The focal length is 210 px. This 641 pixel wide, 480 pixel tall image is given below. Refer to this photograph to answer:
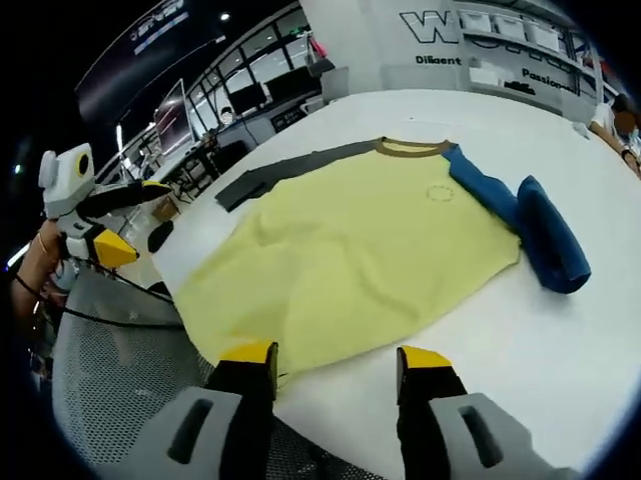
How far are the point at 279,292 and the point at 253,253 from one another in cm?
7.7

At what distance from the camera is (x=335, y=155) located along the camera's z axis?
0.363m

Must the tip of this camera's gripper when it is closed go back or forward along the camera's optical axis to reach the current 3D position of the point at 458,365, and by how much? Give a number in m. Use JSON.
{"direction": "back", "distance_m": 0.019}

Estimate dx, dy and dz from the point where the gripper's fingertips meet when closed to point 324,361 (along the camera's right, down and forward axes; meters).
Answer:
(-0.018, 0.027, 0.014)

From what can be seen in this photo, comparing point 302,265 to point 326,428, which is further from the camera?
point 302,265

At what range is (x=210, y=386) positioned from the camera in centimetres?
6.1

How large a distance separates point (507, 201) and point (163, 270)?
1.771 feet

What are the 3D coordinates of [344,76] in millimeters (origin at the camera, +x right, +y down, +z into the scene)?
(115, -1775, 1605)

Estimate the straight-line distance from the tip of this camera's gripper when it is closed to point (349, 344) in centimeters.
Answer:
2.2

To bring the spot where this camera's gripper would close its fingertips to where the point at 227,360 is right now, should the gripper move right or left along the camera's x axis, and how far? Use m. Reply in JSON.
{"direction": "left", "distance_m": 0.060}

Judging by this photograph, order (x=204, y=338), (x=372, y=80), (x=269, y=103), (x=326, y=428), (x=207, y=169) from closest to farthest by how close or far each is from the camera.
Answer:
1. (x=326, y=428)
2. (x=204, y=338)
3. (x=207, y=169)
4. (x=372, y=80)
5. (x=269, y=103)

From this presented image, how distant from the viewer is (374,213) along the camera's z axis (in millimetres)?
229

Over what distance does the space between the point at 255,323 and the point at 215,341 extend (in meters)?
0.054

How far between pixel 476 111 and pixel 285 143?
0.569 meters

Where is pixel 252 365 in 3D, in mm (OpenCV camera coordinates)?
(-35, 51, 79)

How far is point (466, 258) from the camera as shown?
0.518 feet

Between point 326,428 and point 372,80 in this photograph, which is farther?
point 372,80

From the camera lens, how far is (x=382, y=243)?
199mm

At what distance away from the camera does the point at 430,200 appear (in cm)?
21.8

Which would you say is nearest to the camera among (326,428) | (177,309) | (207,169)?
(326,428)

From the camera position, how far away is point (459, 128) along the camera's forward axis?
1.095 feet

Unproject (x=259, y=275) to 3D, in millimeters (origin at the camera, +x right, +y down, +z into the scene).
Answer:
(-79, 27, 218)

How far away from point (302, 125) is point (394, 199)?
58.1 centimetres

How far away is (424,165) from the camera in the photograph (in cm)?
26.6

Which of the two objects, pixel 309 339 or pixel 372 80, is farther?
pixel 372 80

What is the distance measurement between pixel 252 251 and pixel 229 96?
291.0cm

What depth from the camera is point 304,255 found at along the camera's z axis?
0.714 feet
